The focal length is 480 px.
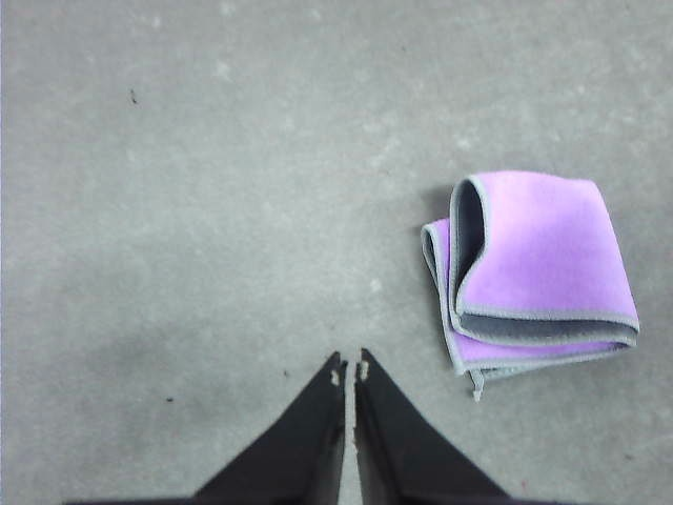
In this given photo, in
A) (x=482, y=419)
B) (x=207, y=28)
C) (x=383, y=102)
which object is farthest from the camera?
(x=207, y=28)

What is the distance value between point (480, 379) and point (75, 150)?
348 millimetres

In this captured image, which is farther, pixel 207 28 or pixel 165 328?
pixel 207 28

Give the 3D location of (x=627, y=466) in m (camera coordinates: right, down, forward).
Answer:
(0.172, 0.133, 0.297)

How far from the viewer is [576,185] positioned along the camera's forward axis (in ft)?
1.132

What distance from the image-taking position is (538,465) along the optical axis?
29.6cm

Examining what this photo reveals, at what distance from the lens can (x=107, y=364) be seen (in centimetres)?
31.1

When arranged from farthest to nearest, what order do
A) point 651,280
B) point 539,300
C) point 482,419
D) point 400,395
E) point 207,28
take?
1. point 207,28
2. point 651,280
3. point 539,300
4. point 482,419
5. point 400,395

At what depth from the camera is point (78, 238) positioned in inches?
13.67

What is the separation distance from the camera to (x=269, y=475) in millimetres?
73

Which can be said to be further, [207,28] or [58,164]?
[207,28]

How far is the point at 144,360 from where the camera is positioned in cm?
31.3

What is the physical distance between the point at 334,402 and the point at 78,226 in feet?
1.066

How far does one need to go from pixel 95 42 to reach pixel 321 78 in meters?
0.204

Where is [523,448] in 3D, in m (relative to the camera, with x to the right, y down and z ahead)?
(0.108, 0.123, 0.299)

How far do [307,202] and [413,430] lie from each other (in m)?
0.293

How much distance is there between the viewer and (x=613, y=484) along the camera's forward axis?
0.293 meters

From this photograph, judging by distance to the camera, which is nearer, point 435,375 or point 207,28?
point 435,375

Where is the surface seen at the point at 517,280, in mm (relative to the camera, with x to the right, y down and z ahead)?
(116, 20, 332)

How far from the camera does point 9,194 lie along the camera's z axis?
0.360 metres

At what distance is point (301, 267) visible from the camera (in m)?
0.344

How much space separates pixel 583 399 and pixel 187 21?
0.448 m

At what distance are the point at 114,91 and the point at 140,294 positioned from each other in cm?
18.8
